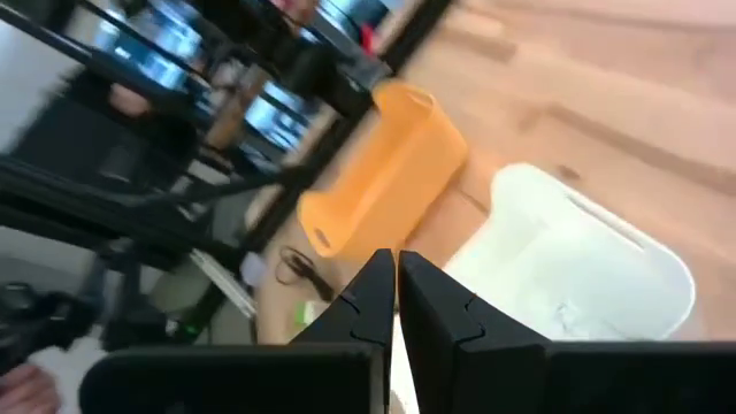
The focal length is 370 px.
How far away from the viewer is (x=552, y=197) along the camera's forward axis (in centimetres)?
25.8

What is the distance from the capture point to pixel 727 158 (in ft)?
0.78

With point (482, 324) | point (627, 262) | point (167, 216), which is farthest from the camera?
point (167, 216)

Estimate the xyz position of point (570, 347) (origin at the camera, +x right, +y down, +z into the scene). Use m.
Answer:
(0.020, 0.014, 0.037)

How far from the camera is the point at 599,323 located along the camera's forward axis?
0.816 ft

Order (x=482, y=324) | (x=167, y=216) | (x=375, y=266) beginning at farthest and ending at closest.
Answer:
(x=167, y=216) → (x=375, y=266) → (x=482, y=324)

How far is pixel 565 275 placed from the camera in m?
0.28

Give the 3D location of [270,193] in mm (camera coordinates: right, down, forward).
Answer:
(-190, -27, 754)

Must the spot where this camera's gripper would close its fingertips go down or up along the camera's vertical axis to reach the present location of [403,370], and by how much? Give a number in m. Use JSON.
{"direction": "down", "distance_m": 0.117}

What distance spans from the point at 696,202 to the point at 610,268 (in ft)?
0.21

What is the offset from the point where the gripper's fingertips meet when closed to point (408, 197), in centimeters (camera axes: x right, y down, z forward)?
(3.4, -2.9, 27.7)

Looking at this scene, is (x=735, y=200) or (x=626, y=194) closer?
(x=735, y=200)

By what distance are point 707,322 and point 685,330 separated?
11 mm

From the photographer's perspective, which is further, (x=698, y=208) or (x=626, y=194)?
(x=626, y=194)

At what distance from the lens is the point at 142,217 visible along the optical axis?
0.60 m

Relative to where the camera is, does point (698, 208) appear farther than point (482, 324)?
Yes

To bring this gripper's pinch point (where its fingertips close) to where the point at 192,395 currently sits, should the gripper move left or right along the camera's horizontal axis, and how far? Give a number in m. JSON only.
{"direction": "left", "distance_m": 0.027}

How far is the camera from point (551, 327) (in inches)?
10.63

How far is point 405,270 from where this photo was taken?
0.09 meters

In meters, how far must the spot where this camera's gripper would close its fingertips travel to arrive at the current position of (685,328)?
0.21

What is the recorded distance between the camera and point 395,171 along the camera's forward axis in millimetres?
361

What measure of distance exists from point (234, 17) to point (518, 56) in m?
0.33

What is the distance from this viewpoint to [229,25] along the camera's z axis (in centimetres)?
45.1

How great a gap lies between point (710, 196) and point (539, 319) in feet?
0.44

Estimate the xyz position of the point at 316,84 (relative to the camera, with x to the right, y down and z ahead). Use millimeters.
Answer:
(-76, -191, 584)

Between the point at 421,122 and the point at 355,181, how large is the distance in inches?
4.49

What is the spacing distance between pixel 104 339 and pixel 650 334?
82.1 centimetres
